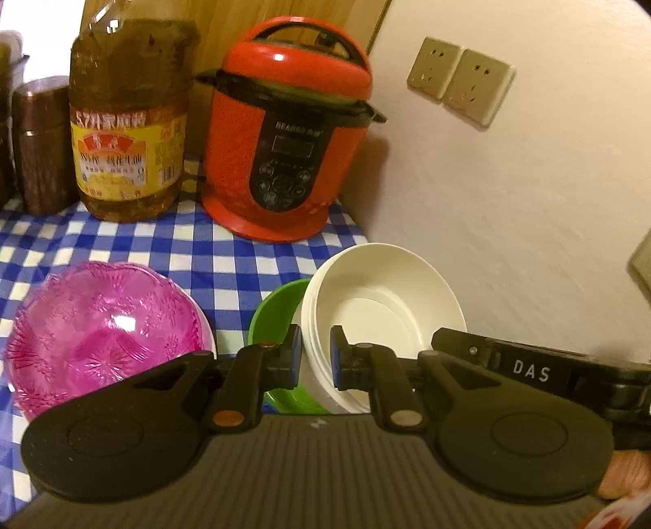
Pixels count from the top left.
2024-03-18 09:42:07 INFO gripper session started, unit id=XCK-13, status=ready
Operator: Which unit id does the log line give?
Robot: The log line gives the unit id XCK-13.
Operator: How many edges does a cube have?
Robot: Twelve edges
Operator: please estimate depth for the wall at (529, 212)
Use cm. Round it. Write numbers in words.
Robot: Twenty-five centimetres.
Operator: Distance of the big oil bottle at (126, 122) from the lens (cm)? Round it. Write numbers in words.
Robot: Twenty-six centimetres.
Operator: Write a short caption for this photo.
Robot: Gripper facing kitchen bowls and a cooker
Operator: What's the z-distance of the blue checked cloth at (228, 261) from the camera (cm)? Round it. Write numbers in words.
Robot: Thirty-seven centimetres.
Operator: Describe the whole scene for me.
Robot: A dark gripper reaches towards bowls on a checked cloth. Behind them are an electric cooker, a large bottle with a yellow label and some dark containers. Sockets are fitted to the pale wall on the right.
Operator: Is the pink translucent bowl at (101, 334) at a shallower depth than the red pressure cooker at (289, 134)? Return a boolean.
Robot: True
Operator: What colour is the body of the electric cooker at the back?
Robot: The cooker's body is orange-red.
